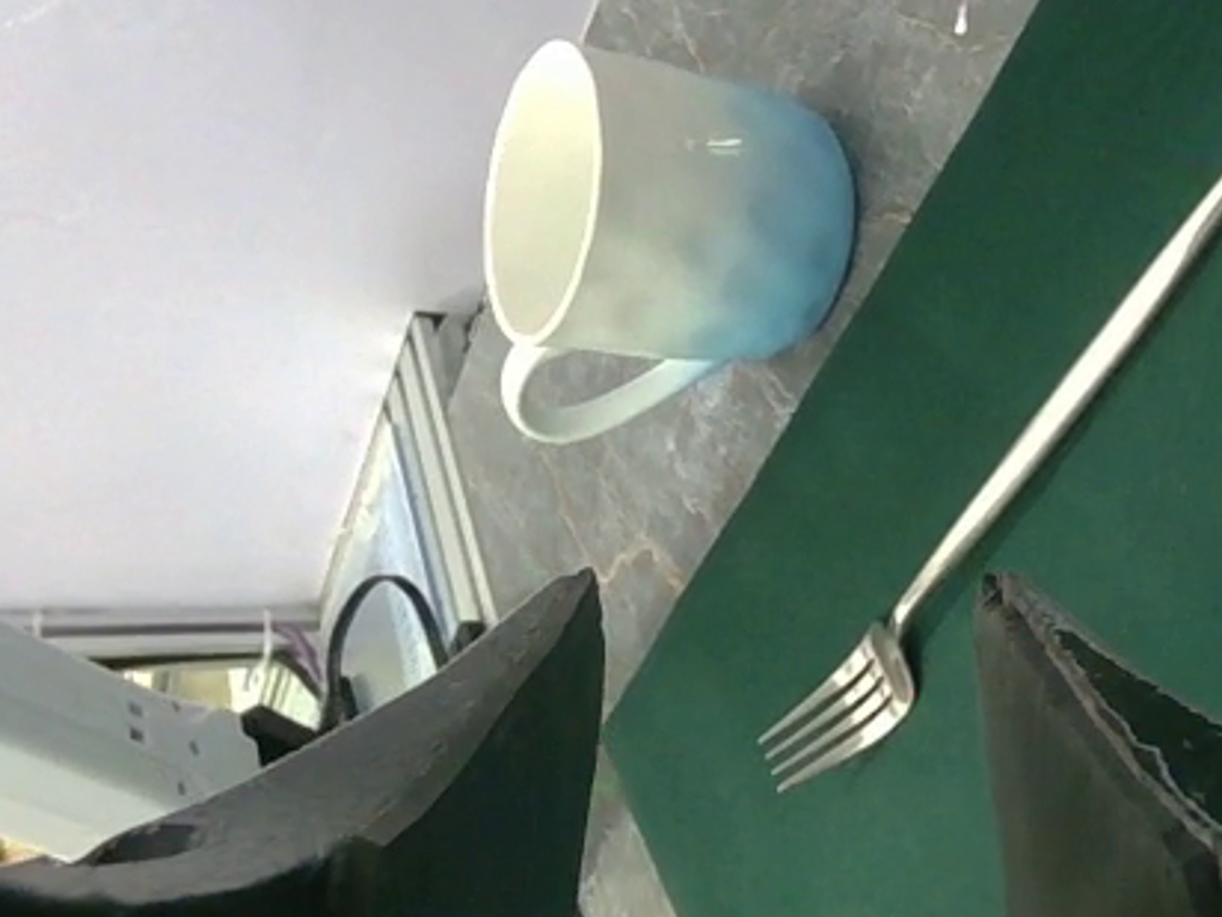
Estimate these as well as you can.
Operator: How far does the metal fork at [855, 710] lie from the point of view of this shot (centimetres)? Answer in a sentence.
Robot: The metal fork at [855, 710] appears at a camera distance of 36.4 centimeters.
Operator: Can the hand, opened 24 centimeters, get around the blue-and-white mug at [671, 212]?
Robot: Yes.
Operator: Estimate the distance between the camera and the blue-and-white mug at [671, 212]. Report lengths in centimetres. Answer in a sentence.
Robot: The camera is separated from the blue-and-white mug at [671, 212] by 34.9 centimeters.
